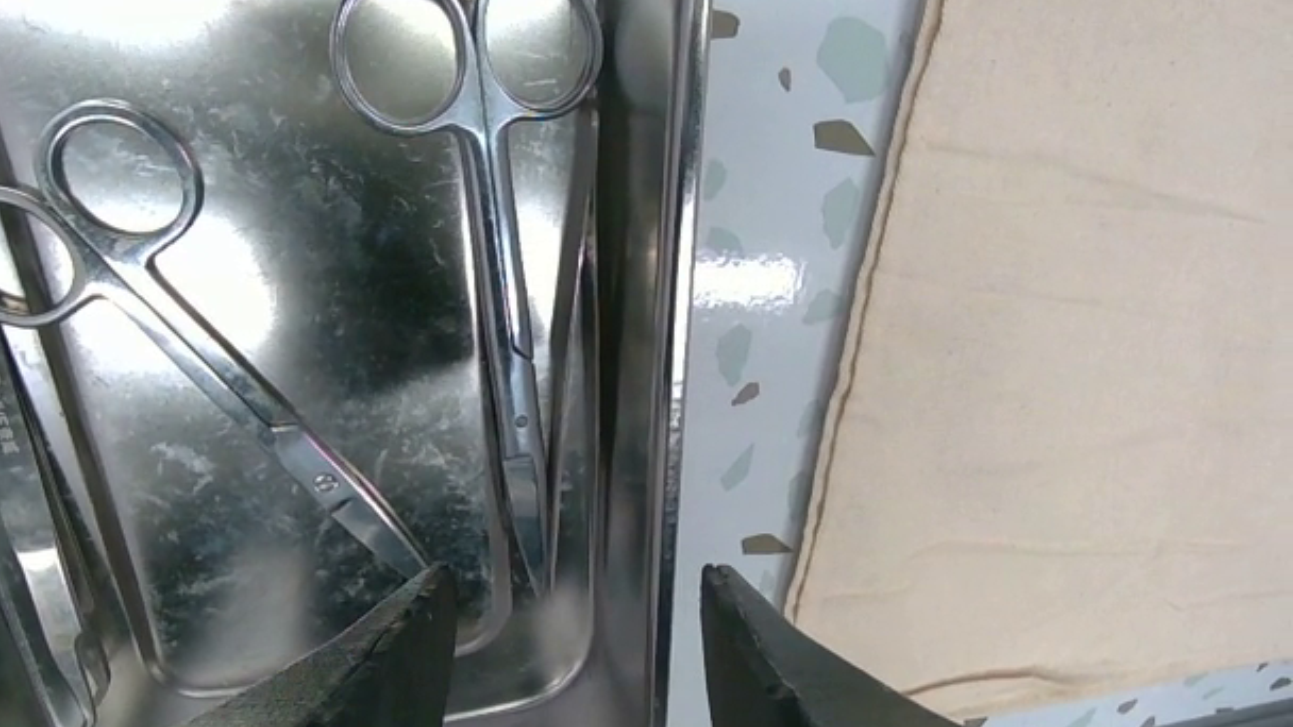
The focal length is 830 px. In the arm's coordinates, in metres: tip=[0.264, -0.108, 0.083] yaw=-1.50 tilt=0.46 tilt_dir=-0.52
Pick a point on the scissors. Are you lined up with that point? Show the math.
Scissors: at (477, 111)
Spot straight below the gripper: (516, 417)
Error right in the picture: about -0.006 m
Error up in the picture: about 0.072 m
Picture right, in the arm's axes = (cos(yaw), sin(yaw)) = (cos(-1.50), sin(-1.50)) = (0.071, -0.997)
Picture up, in the arm's axes = (-sin(yaw), cos(yaw)) = (0.997, 0.071)
Move = error right * picture right + error up * picture up = -0.006 * (0.071, -0.997) + 0.072 * (0.997, 0.071) = (0.071, 0.011) m
Target = tip + move = (0.264, -0.108) + (0.071, 0.011) = (0.335, -0.097) m
Length of the move = sqrt(0.071^2 + 0.011^2) = 0.072 m
Lined up (within 0.02 m)? 0.072 >= 0.02, so no
